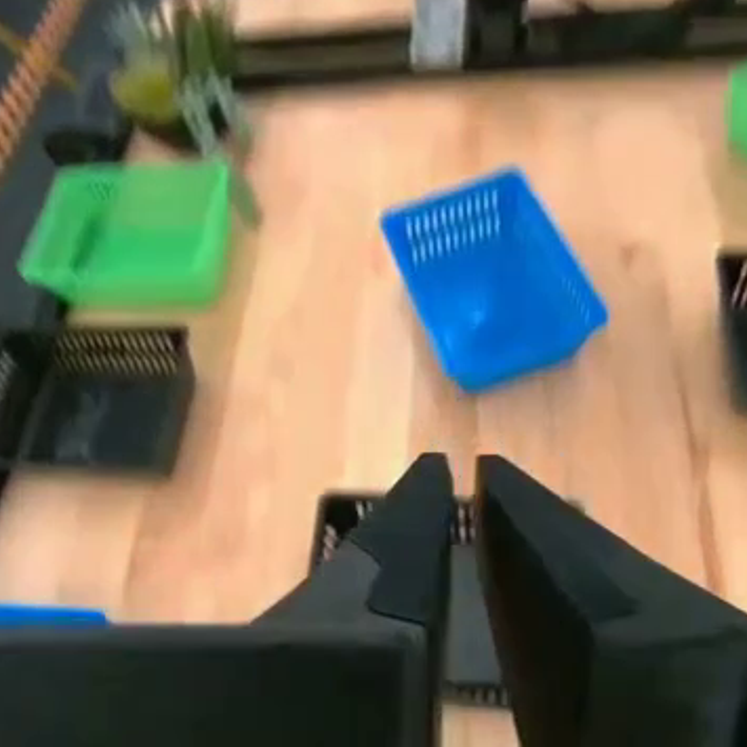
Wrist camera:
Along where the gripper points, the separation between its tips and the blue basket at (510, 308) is 0.408 metres.
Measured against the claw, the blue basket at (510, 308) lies right.
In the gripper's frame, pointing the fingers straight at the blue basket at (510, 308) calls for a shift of 0.074 metres right and 0.074 metres down.
